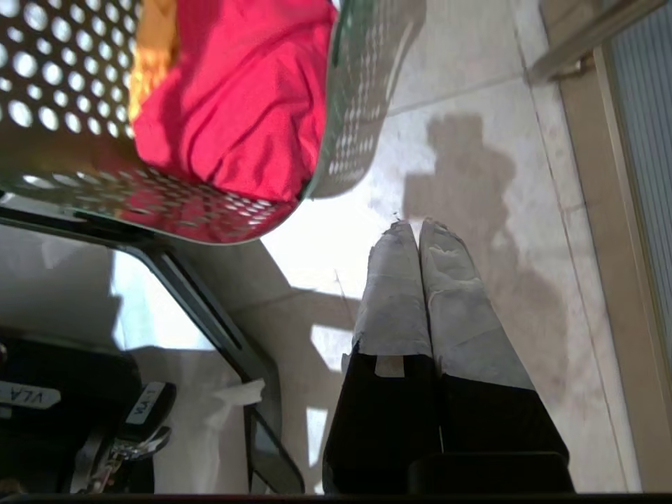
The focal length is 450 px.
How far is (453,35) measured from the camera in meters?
0.609

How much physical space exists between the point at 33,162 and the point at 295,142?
254 mm

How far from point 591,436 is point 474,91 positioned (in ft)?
1.837

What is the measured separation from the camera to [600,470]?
676 millimetres

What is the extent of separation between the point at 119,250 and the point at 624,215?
56.7 cm

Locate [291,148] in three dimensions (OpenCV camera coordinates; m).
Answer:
(-0.051, -0.122, 0.539)

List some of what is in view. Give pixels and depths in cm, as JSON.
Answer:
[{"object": "red garment", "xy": [244, 104], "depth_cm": 50.8}, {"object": "basket", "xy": [20, 85], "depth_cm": 39.8}]

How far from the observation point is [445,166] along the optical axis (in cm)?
63.0

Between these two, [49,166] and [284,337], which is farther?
[284,337]

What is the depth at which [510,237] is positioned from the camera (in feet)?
2.087

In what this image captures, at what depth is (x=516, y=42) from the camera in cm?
60.7

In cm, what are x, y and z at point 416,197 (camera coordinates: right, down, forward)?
(11.5, -7.8, 63.7)

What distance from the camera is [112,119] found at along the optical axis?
1.697ft

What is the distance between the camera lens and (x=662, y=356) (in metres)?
0.532

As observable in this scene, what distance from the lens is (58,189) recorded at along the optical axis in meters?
0.381

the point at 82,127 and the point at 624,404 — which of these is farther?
the point at 624,404

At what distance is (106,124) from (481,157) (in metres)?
0.468
